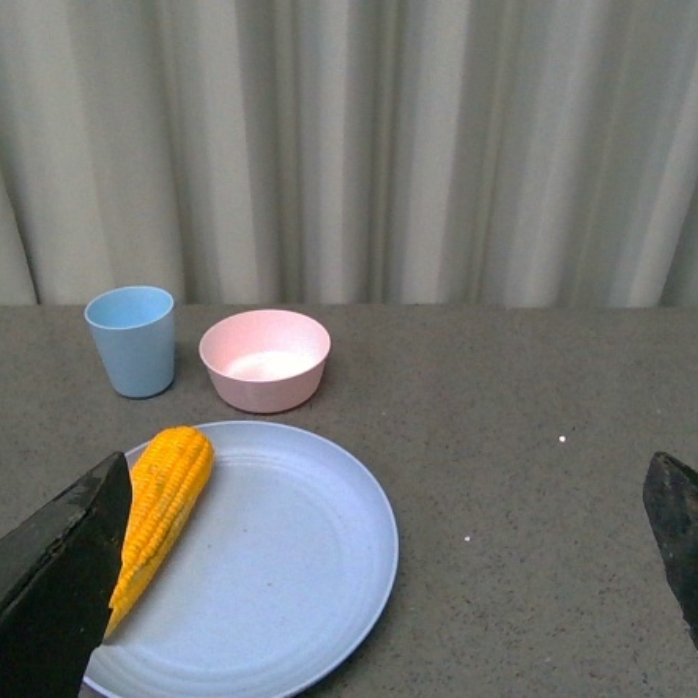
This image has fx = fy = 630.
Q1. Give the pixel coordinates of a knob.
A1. I can't tell, because I don't see any knob.

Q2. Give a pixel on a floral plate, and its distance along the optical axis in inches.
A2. I can't spot any floral plate.

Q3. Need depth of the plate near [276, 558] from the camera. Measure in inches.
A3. The depth at the plate near [276, 558] is 16.3 inches.

